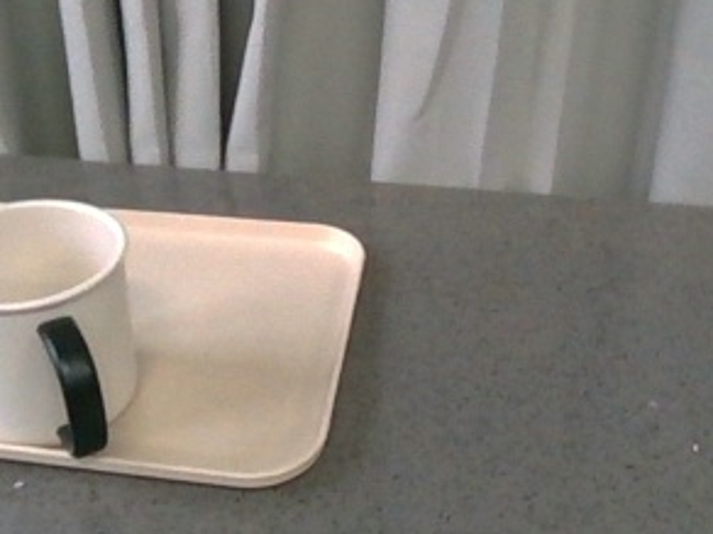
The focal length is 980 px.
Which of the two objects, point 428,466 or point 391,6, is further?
point 391,6

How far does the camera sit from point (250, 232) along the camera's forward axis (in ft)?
2.04

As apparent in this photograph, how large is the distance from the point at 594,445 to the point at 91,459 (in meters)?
0.23

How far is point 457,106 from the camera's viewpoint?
2.124 ft

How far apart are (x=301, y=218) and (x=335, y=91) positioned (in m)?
0.10

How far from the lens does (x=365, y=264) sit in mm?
603

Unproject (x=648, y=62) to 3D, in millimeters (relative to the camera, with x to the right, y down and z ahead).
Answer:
(188, -132, 637)

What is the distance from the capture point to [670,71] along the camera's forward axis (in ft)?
2.05

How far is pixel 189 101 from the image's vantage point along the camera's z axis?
2.221 feet

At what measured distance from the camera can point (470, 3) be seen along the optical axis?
599mm

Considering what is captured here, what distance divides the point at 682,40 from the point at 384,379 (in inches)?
11.40

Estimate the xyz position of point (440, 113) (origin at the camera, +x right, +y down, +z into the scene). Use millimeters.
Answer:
(55, -102, 652)

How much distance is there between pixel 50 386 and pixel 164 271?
168mm

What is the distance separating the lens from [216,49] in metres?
0.66

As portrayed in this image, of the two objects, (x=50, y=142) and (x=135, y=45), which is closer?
(x=135, y=45)

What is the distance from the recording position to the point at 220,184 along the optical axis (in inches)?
27.29

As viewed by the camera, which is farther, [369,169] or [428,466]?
[369,169]

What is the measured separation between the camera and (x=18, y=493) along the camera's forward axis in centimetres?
42.7

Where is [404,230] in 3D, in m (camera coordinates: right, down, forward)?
(0.031, -0.024, 0.642)

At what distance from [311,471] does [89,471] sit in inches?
4.02

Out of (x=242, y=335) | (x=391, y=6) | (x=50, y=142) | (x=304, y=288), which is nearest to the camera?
(x=242, y=335)

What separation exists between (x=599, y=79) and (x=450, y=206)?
128mm

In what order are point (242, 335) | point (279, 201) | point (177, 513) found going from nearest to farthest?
point (177, 513), point (242, 335), point (279, 201)
